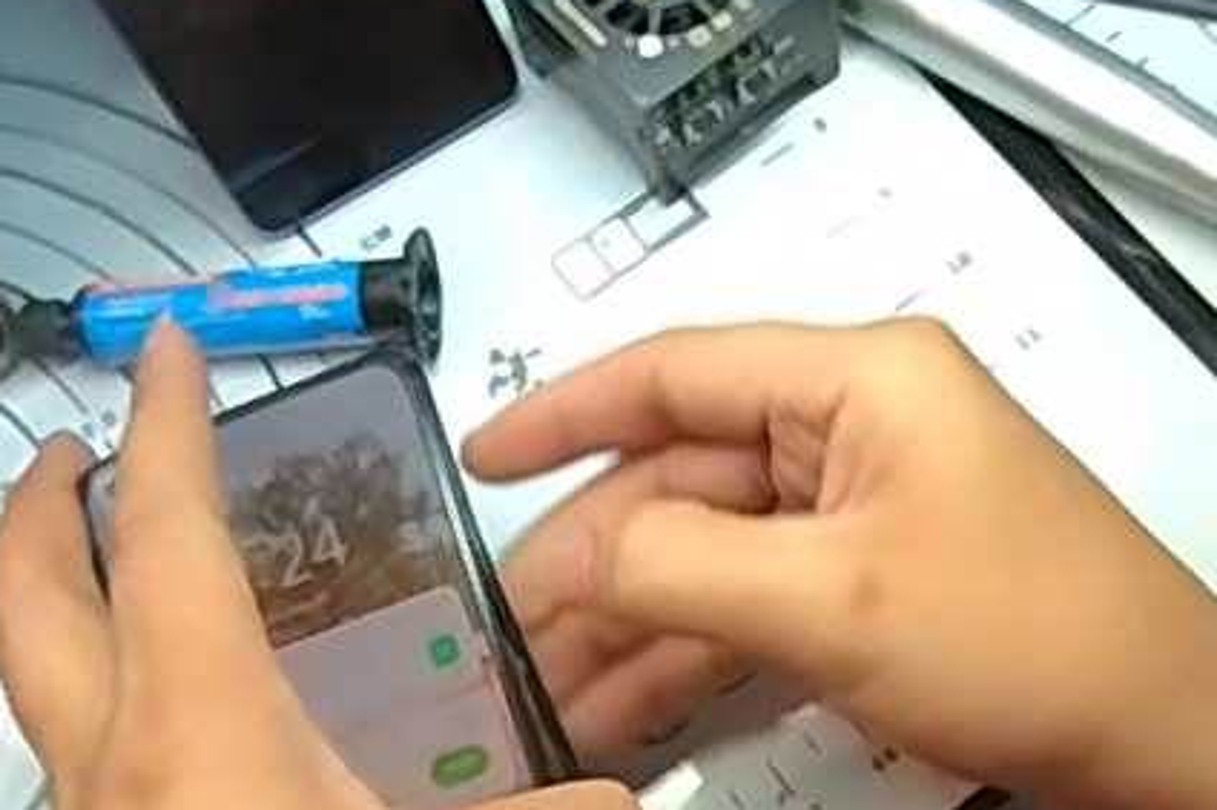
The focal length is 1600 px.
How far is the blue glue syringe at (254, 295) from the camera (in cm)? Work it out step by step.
Edge pixels: (25, 347), (441, 276)
Physical size ~ 9.6 cm
Size in the image = sqrt((441 - 25)**2 + (347 - 276)**2) = 422 px
Depth = focal length * physical size / size in the image = 1600 * 9.6 / 422 = 36.4 cm
